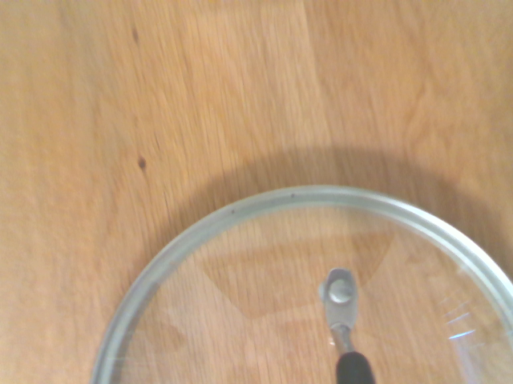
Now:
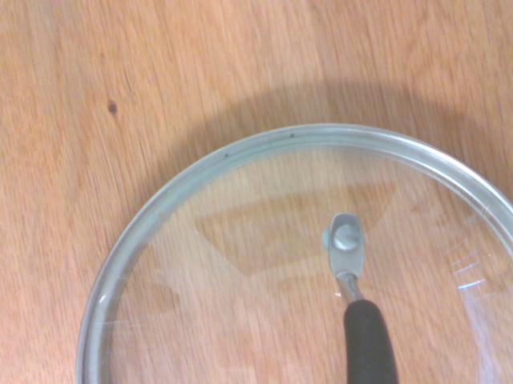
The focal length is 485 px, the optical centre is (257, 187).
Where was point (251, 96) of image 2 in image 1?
[266, 156]
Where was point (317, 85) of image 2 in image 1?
[325, 148]
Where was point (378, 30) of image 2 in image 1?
[380, 102]
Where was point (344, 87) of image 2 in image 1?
[349, 151]
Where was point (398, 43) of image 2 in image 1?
[398, 114]
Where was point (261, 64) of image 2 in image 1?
[275, 128]
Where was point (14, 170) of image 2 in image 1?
[50, 216]
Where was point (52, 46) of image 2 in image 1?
[92, 108]
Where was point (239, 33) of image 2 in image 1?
[256, 101]
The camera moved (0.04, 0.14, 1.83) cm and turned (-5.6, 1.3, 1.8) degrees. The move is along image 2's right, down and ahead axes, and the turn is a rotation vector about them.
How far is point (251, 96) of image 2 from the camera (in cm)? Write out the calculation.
In image 1: (266, 156)
Lens distortion: small
Without the rotation = (266, 156) rotated by (5.6, -1.3, -1.8) degrees = (253, 108)
Parallax in y = 108 - 96 = 12 px
Pixels from centre = 108 - 187 = -79 px
Depth = (focal length * move down - pixels from centre * move ahead) / parallax = (485 * 0.14 - (-79) * 1.83) / 12 = (67.9 - (-144.57)) / 12 = 212.47 / 12 = 17.7 cm
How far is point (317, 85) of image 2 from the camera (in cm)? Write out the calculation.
In image 1: (325, 148)
Lens distortion: small
Without the rotation = (325, 148) rotated by (5.6, -1.3, -1.8) degrees = (313, 98)
Parallax in y = 98 - 85 = 13 px
Pixels from centre = 98 - 187 = -89 px
Depth = (focal length * move down - pixels from centre * move ahead) / parallax = (485 * 0.14 - (-89) * 1.83) / 13 = (67.9 - (-162.87)) / 13 = 230.77 / 13 = 17.8 cm
